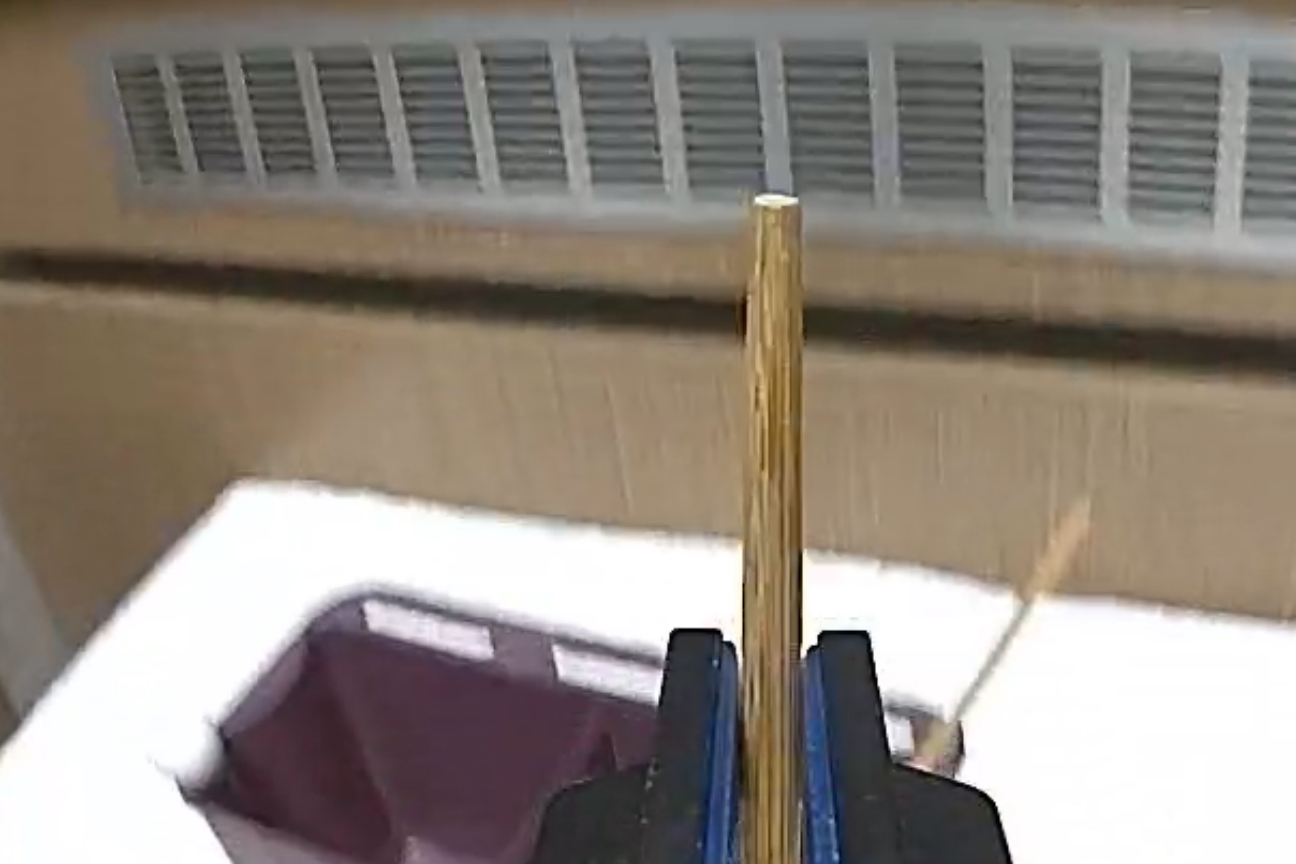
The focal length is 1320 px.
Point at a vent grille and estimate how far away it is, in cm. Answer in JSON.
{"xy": [1172, 140], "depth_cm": 40.2}
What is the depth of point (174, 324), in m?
0.58
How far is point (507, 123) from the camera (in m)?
0.47
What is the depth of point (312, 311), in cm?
55.3
